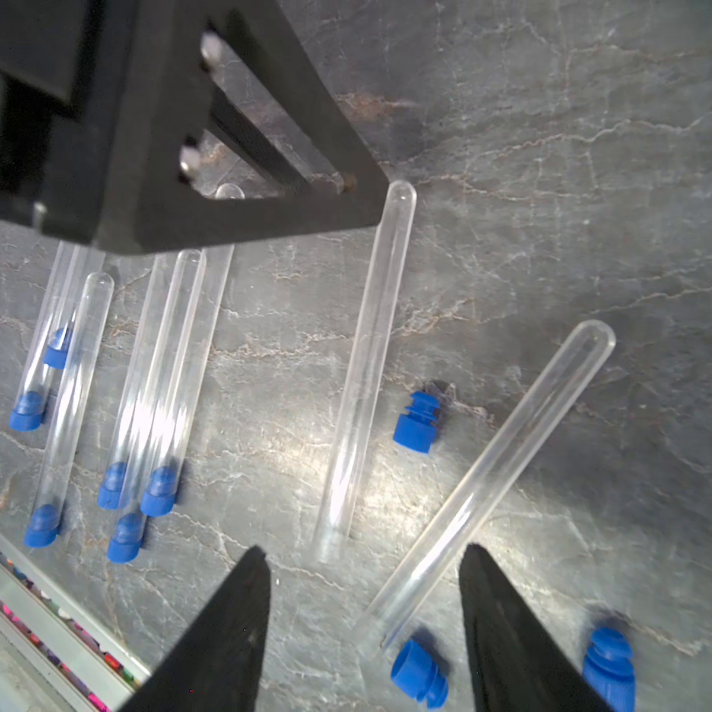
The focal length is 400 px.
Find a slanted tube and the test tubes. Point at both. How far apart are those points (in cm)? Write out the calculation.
Slanted tube: at (492, 486), depth ~ 15.6 cm
Test tubes: at (368, 370), depth ~ 17.5 cm
Difference across the image ~ 6.3 cm
Depth difference = 17.5 - 15.6 = 1.9 cm
Distance = sqrt(difference across the image**2 + depth difference**2) = sqrt(6.3**2 + 1.9**2) = 6.6 cm
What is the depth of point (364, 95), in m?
0.176
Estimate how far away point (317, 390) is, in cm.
18.4
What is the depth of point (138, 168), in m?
0.071
